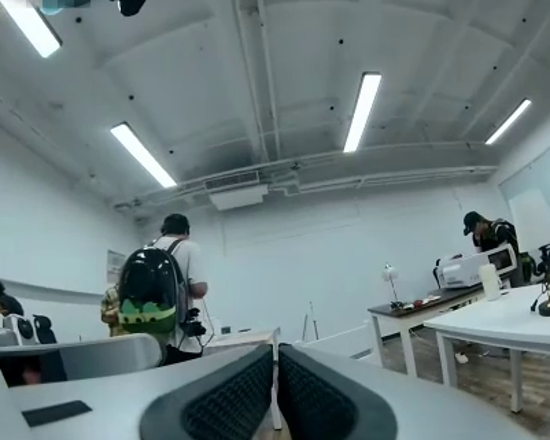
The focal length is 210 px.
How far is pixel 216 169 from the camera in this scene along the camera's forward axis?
3.583 meters

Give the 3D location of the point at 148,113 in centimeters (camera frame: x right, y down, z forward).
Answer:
(-159.7, -139.2, 228.1)

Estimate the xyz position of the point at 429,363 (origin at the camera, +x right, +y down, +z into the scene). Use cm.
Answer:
(165.0, 148.6, 155.4)

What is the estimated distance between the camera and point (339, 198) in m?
3.897

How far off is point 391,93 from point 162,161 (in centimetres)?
383.8

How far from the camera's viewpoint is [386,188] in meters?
3.926

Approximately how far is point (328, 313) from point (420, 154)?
394.1 centimetres

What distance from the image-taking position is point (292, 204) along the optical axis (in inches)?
153.01

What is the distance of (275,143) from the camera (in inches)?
134.40

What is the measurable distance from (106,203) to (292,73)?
11.680 feet

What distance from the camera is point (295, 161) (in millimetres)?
3005

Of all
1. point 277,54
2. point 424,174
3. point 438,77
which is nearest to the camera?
point 277,54

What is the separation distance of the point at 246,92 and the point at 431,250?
4105 mm

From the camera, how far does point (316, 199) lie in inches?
153.93

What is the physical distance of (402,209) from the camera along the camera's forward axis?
373.6 cm

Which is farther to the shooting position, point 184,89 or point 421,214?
point 421,214

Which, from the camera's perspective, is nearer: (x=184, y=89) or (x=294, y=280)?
(x=184, y=89)

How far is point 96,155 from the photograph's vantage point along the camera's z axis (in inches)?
97.99

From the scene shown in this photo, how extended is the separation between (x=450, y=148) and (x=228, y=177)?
5.119 m

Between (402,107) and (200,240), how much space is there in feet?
14.435

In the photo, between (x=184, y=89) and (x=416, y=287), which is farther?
(x=416, y=287)

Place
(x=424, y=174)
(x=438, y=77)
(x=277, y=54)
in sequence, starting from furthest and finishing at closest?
(x=424, y=174) > (x=438, y=77) > (x=277, y=54)

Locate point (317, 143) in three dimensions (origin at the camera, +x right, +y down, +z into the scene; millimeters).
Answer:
(786, -1442, 3730)
